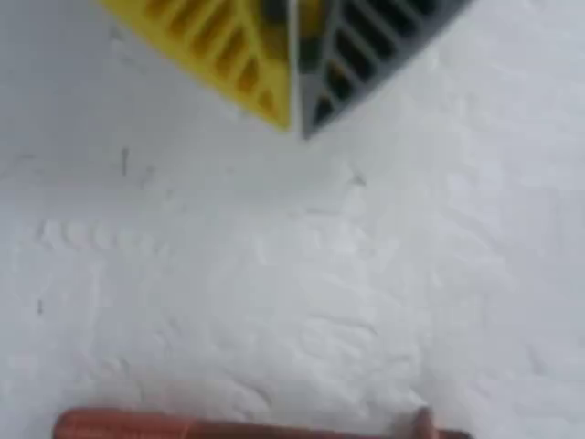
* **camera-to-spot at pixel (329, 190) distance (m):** 0.151
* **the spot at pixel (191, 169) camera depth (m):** 0.152
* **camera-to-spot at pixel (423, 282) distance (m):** 0.146
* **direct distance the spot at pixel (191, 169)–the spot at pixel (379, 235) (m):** 0.072
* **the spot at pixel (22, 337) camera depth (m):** 0.140
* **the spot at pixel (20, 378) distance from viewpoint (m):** 0.138
